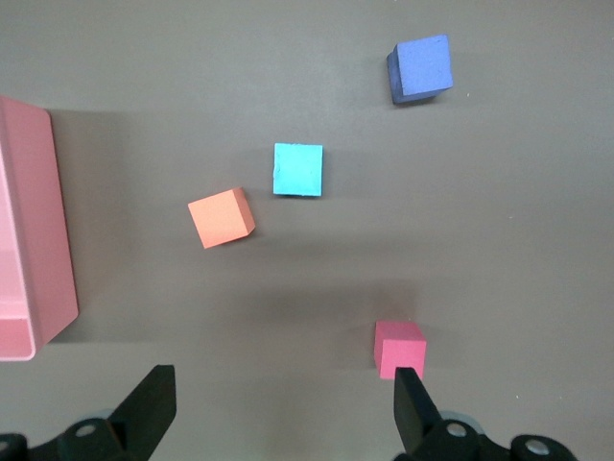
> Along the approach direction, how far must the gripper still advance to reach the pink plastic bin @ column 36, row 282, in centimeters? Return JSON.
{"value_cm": 29.1}
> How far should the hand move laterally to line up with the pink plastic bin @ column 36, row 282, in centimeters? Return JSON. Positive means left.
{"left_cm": 32.9}
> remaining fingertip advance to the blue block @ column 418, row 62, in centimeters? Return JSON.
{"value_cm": 28.1}
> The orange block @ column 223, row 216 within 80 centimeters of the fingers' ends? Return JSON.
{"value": true}
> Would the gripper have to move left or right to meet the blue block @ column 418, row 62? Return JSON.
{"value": "right"}
